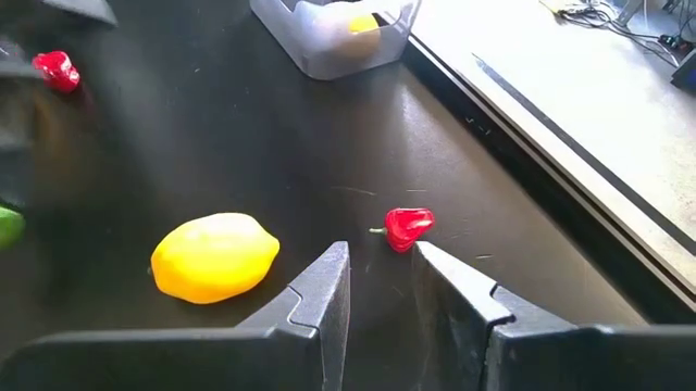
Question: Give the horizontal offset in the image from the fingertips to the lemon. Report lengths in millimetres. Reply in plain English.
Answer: To line the gripper up with the lemon, it needs to move 87 millimeters left.

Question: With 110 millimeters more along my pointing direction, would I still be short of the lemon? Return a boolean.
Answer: false

